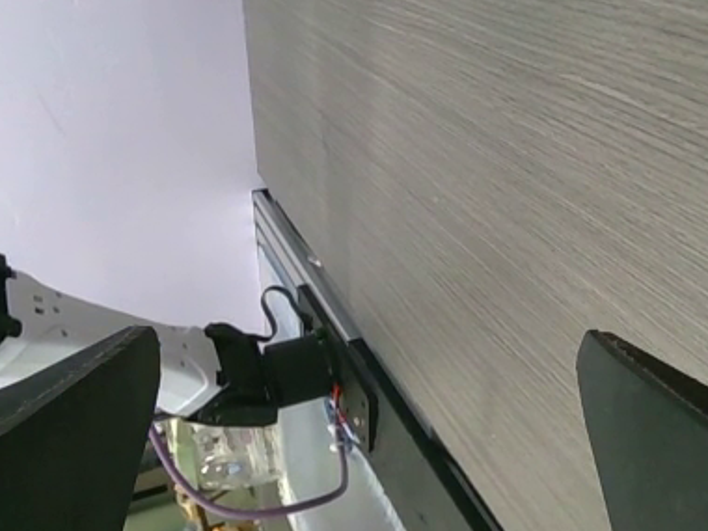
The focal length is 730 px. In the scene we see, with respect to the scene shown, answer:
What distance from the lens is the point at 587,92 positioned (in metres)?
0.283

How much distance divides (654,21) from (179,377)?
1.521 ft

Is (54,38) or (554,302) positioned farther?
(54,38)

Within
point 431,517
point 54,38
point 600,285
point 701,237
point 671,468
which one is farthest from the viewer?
point 54,38

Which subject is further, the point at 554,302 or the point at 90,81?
the point at 90,81

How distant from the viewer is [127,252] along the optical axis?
3.009 feet

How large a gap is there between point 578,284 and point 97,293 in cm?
74.1

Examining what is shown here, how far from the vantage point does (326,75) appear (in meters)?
0.576

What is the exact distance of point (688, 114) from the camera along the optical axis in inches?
9.34

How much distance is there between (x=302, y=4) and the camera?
59.5 cm

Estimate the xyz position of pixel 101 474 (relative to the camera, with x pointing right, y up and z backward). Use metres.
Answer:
(-0.040, -0.033, -0.119)

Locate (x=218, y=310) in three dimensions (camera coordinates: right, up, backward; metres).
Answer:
(-0.185, -0.061, -1.015)

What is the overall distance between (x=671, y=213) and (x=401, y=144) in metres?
0.234

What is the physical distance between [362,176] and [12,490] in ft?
1.530

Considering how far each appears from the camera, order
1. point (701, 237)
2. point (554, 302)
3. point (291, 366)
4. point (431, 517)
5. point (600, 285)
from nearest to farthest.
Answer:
point (701, 237) → point (600, 285) → point (554, 302) → point (431, 517) → point (291, 366)

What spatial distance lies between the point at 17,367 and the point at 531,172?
1.194ft

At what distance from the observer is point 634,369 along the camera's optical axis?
116mm

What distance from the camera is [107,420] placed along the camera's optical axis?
0.397 ft

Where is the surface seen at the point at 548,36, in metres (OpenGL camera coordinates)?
(0.081, 0.096, -0.299)

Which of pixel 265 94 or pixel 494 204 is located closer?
pixel 494 204

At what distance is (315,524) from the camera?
0.996 meters

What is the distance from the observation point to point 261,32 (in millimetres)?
738

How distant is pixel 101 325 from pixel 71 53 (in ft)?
1.219
